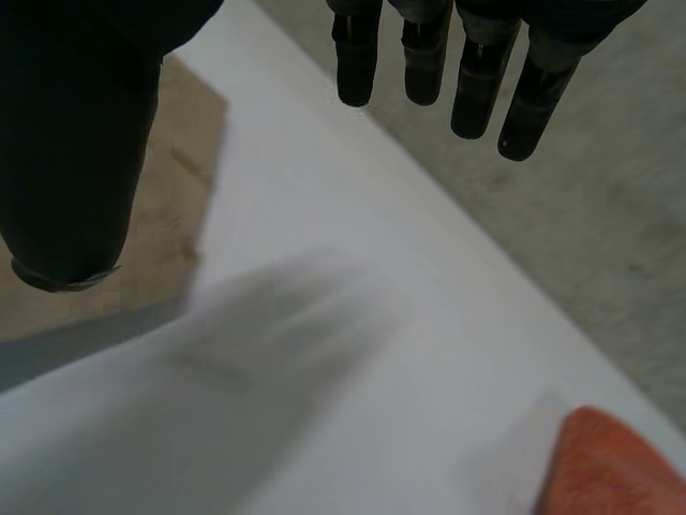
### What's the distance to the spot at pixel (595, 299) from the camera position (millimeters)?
571 mm

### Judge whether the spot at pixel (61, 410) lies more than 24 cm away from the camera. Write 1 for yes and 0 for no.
0

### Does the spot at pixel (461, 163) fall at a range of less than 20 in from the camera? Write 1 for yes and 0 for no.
0

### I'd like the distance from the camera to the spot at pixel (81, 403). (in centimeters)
16.7 cm

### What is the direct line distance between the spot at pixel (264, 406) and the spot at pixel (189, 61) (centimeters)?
35.8 cm

